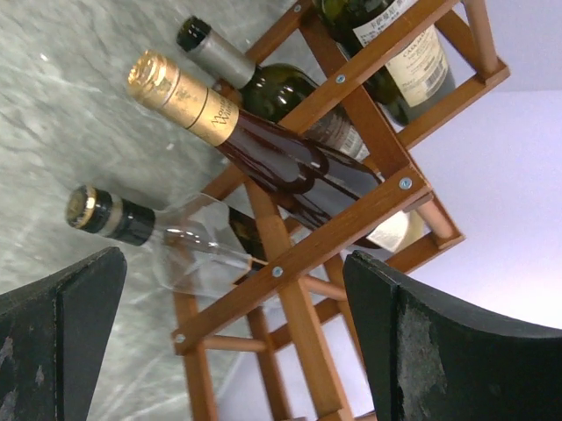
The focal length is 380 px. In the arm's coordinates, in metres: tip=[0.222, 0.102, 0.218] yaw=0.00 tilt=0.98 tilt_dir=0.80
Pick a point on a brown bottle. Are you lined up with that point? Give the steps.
Brown bottle: at (314, 180)
Spot straight below the gripper: (95, 206)
Error right in the picture: about 0.136 m
Error up in the picture: about 0.008 m
Picture right, in the arm's axes = (cos(yaw), sin(yaw)) = (cos(0.00), sin(0.00)) = (1.000, 0.000)
Picture up, in the arm's axes = (-sin(yaw), cos(yaw)) = (0.000, 1.000)
Move = error right * picture right + error up * picture up = 0.136 * (1.000, 0.000) + 0.008 * (0.000, 1.000) = (0.136, 0.008) m
New position = tip + move = (0.222, 0.102) + (0.136, 0.008) = (0.358, 0.110) m
Length of the move = sqrt(0.136^2 + 0.008^2) = 0.136 m
Lined up (within 0.02 m)? 0.136 >= 0.02, so no
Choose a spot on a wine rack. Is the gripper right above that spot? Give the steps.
Wine rack: at (405, 193)
Spot straight below the gripper: (95, 206)
Error right in the picture: about 0.133 m
Error up in the picture: about 0.008 m
Picture right, in the arm's axes = (cos(yaw), sin(yaw)) = (cos(0.00), sin(0.00)) = (1.000, 0.000)
Picture up, in the arm's axes = (-sin(yaw), cos(yaw)) = (0.000, 1.000)
Move = error right * picture right + error up * picture up = 0.133 * (1.000, 0.000) + 0.008 * (0.000, 1.000) = (0.133, 0.008) m
New position = tip + move = (0.222, 0.102) + (0.133, 0.008) = (0.355, 0.110) m
Length of the move = sqrt(0.133^2 + 0.008^2) = 0.133 m
Lined up (within 0.02 m)? 0.133 >= 0.02, so no
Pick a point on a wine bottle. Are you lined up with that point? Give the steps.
Wine bottle: at (273, 87)
Spot straight below the gripper: (95, 206)
Error right in the picture: about 0.181 m
Error up in the picture: about 0.080 m
Picture right, in the arm's axes = (cos(yaw), sin(yaw)) = (cos(0.00), sin(0.00)) = (1.000, 0.000)
Picture up, in the arm's axes = (-sin(yaw), cos(yaw)) = (0.000, 1.000)
Move = error right * picture right + error up * picture up = 0.181 * (1.000, 0.000) + 0.080 * (0.000, 1.000) = (0.181, 0.080) m
New position = tip + move = (0.222, 0.102) + (0.181, 0.080) = (0.403, 0.182) m
Length of the move = sqrt(0.181^2 + 0.080^2) = 0.198 m
Lined up (within 0.02 m)? 0.198 >= 0.02, so no
